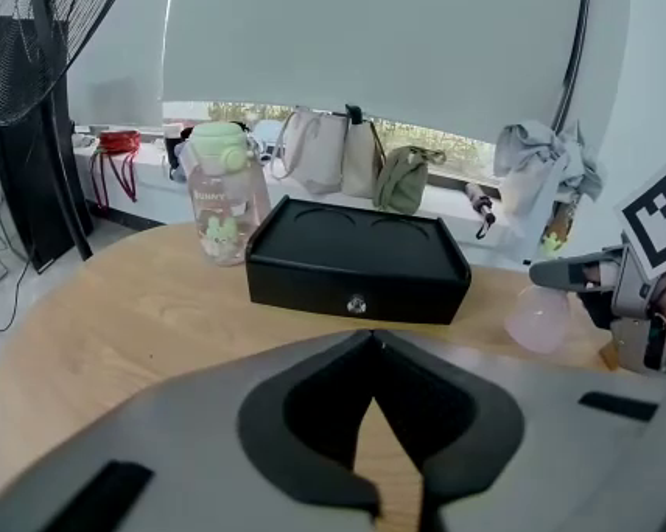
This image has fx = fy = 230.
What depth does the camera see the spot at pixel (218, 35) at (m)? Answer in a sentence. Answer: The photo places the spot at pixel (218, 35) at a depth of 0.604 m.
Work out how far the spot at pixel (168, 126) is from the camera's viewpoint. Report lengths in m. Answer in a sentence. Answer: The camera's distance to the spot at pixel (168, 126) comes out to 0.743 m.
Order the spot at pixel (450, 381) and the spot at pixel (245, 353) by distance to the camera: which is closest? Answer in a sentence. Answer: Between the spot at pixel (450, 381) and the spot at pixel (245, 353), the one closer to the camera is the spot at pixel (450, 381).
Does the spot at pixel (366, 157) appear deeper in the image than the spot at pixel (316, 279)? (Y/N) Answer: Y.
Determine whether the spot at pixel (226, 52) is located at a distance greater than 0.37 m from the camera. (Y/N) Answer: Y.
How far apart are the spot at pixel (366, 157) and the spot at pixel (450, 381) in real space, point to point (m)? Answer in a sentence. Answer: The spot at pixel (366, 157) and the spot at pixel (450, 381) sit about 0.663 m from each other.
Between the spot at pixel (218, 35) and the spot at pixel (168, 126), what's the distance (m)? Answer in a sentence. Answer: A string stretched from the spot at pixel (218, 35) to the spot at pixel (168, 126) would measure 0.408 m.
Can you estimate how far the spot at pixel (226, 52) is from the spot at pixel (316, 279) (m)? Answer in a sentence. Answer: The actual distance between the spot at pixel (316, 279) and the spot at pixel (226, 52) is close to 0.989 m.
